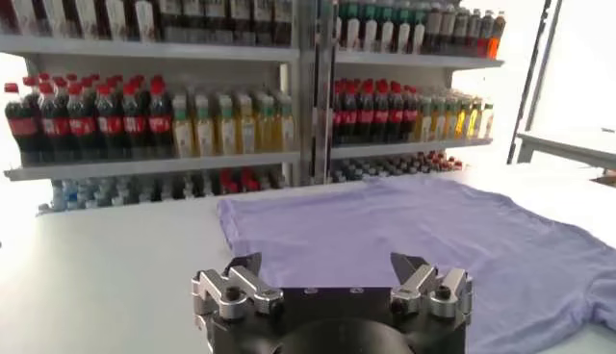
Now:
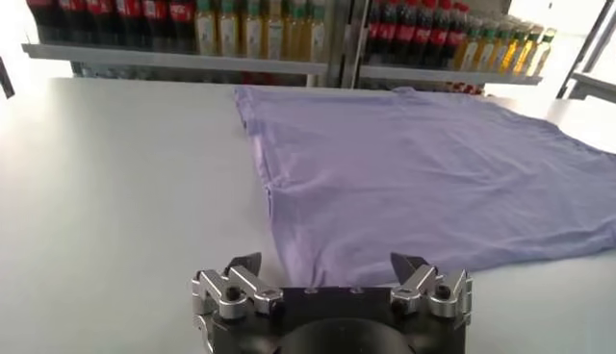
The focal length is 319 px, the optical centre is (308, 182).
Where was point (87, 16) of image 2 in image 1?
[70, 138]
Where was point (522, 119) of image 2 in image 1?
[479, 195]
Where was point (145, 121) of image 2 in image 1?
[134, 255]
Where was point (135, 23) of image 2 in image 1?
[116, 138]
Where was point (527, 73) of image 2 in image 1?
[479, 136]
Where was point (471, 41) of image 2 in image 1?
[424, 116]
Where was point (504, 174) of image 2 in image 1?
[471, 263]
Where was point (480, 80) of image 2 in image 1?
[439, 146]
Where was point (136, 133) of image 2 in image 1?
[126, 271]
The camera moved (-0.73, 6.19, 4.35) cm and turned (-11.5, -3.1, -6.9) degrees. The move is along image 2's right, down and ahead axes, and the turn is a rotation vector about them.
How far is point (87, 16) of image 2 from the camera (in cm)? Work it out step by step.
In image 1: (70, 138)
Lens distortion: small
Without the rotation = (70, 138) rotated by (11.5, 3.1, 6.9) degrees = (94, 45)
Shift in y = 45 − 16 = 29 px
Pixels from centre = 45 − 182 = -137 px
Depth = (focal length × move down − pixels from centre × move ahead) ÷ shift = (319 × 6.19 − (-137) × 4.35) ÷ 29 = (1974.61 − (-595.95)) ÷ 29 = 2570.56 ÷ 29 = 88.6 cm
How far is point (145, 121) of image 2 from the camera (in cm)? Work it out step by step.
In image 1: (134, 255)
Lens distortion: small
Without the rotation = (134, 255) rotated by (11.5, 3.1, 6.9) degrees = (155, 170)
Shift in y = 170 − 121 = 49 px
Pixels from centre = 170 − 182 = -12 px
Depth = (focal length × move down − pixels from centre × move ahead) ÷ shift = (319 × 6.19 − (-12) × 4.35) ÷ 49 = (1974.61 − (-52.2)) ÷ 49 = 2026.81 ÷ 49 = 41.4 cm
